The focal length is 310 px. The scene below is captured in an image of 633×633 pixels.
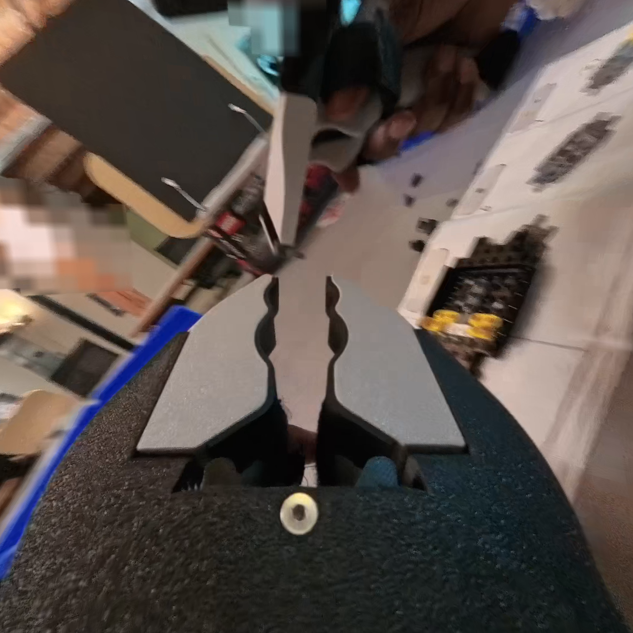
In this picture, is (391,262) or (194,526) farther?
(391,262)

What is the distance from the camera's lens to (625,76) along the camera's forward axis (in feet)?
0.705

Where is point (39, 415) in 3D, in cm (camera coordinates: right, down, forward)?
(-145.5, 51.0, 158.0)

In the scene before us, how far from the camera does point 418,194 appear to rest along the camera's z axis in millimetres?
336

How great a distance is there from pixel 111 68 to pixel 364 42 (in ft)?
2.277

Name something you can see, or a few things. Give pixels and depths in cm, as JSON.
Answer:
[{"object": "white instruction sheet", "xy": [590, 289], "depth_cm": 15.3}]

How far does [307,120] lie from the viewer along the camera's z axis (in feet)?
0.372

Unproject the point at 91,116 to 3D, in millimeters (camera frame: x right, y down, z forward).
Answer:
(-415, -371, 527)

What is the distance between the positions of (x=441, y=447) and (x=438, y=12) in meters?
0.175

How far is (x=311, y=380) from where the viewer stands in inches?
10.84

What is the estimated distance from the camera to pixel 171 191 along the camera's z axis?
564 mm

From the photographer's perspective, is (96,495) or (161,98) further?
(161,98)

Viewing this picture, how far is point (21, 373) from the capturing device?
4307 mm

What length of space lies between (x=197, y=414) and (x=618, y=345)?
0.163m

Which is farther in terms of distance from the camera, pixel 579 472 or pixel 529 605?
pixel 579 472

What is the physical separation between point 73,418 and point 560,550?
2.211 m

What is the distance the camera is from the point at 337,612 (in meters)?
0.043

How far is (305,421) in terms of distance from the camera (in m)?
0.249
